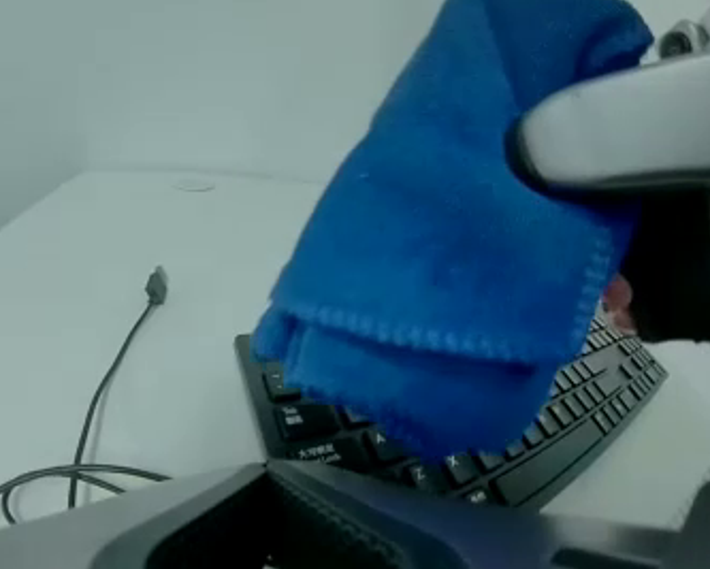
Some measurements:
Does the spot at pixel (x=154, y=177) fall at a range of less than 20 centimetres from the camera?

nope

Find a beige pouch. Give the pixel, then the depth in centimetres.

not in view

How far away from the viewer does the bright blue fleecy cloth at (x=459, y=271) sit (centimetres)? Just the number.

9.7

